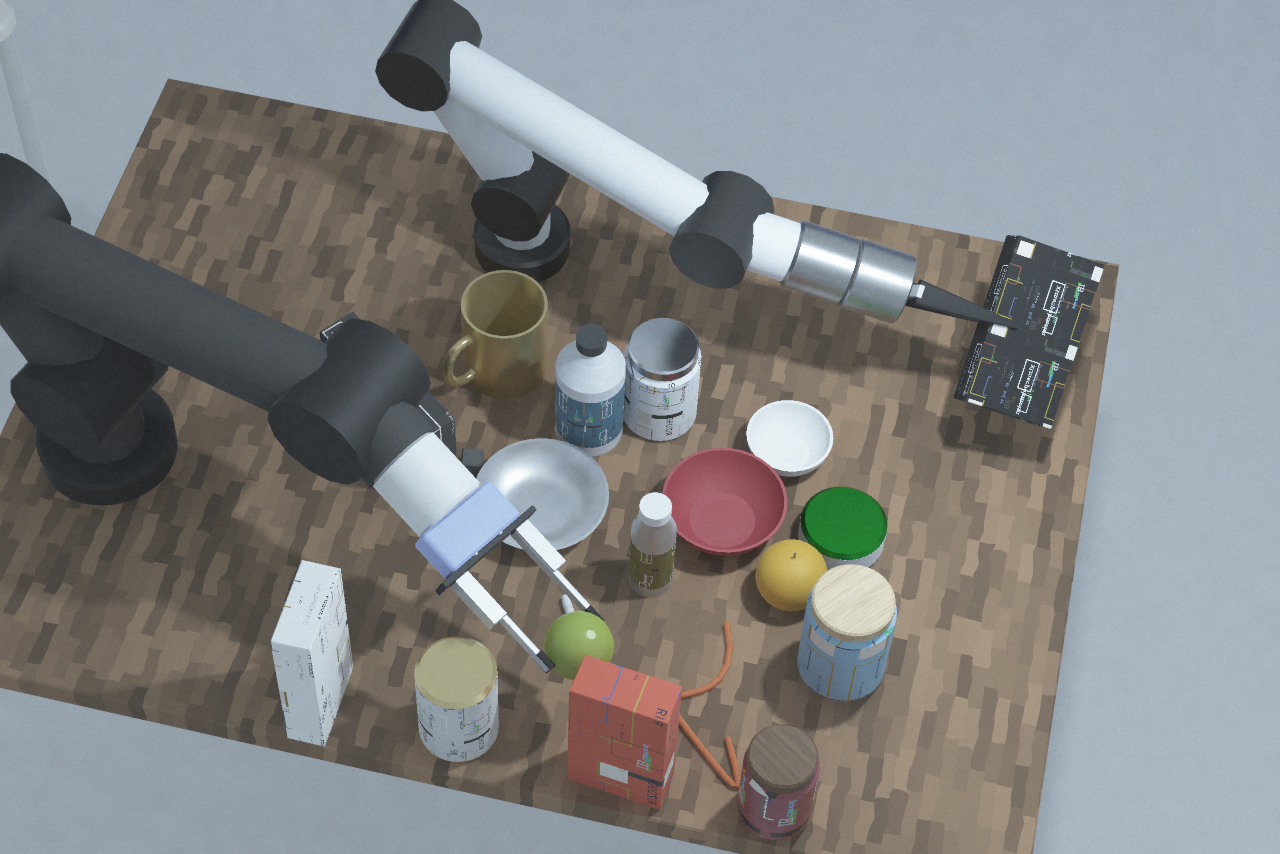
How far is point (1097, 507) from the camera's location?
355.5 centimetres

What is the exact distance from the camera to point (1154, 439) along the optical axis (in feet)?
11.907

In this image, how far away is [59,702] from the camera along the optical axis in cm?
331.2

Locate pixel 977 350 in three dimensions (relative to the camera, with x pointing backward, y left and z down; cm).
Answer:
(-236.5, -33.0, -7.5)

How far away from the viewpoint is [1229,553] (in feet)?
11.536

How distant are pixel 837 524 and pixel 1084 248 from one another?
1618mm

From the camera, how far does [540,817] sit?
323.7 cm

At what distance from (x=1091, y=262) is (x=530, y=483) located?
0.593m

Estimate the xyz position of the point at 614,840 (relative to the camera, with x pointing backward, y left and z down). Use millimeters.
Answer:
(-3221, 34, 550)

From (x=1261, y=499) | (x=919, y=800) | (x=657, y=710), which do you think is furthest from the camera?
(x=1261, y=499)

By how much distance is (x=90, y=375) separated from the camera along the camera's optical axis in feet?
7.407

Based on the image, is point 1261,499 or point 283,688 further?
point 1261,499

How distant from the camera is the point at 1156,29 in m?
4.125

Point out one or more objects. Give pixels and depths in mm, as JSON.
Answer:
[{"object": "can", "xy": [844, 526], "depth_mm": 2352}]

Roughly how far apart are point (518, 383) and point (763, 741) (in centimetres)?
50.8

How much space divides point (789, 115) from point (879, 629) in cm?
192.8

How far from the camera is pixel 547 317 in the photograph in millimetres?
2425

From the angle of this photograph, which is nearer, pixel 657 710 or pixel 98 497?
pixel 657 710
